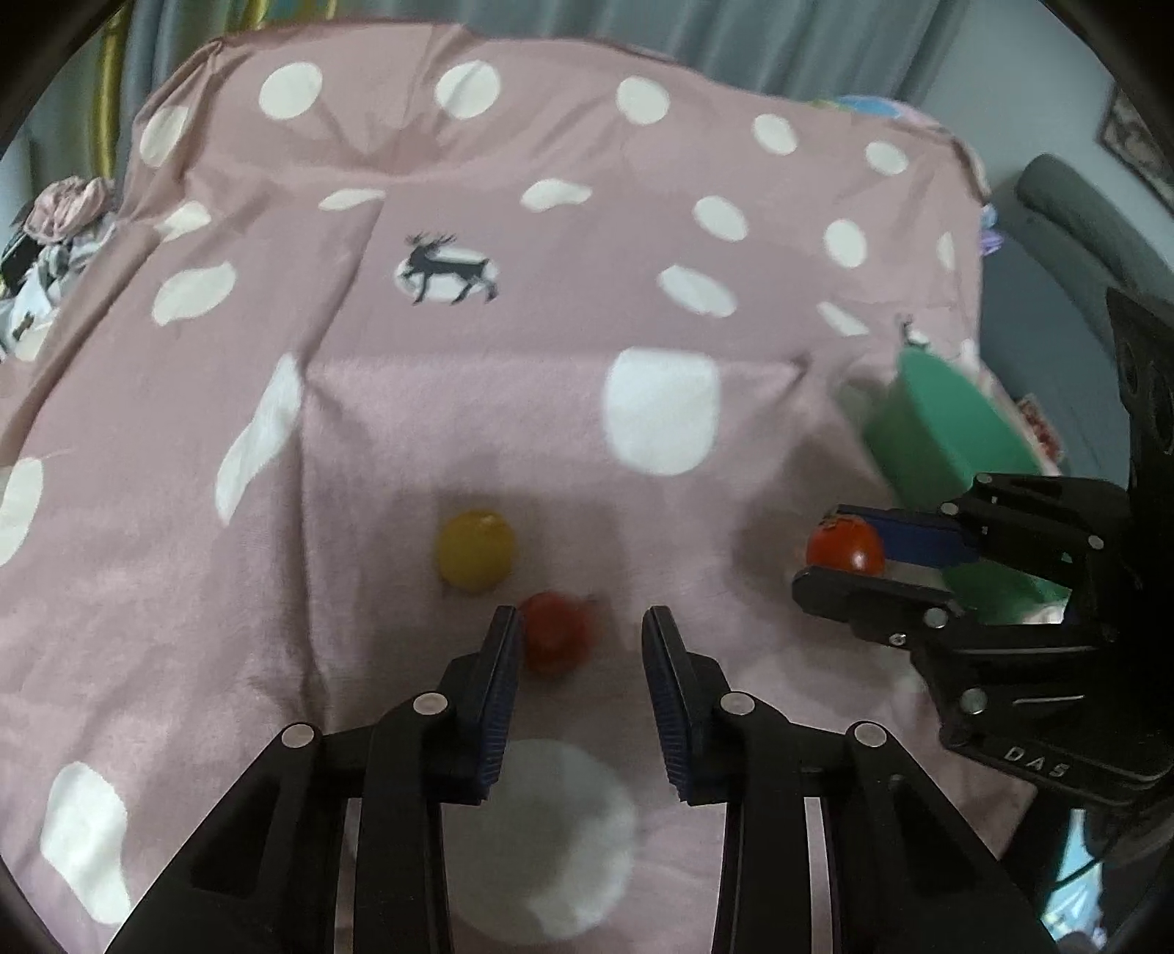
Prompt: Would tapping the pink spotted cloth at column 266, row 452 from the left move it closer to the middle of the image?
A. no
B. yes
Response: B

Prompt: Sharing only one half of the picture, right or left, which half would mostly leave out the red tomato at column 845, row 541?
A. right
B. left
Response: B

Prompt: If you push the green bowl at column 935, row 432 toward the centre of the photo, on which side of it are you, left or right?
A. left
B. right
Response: B

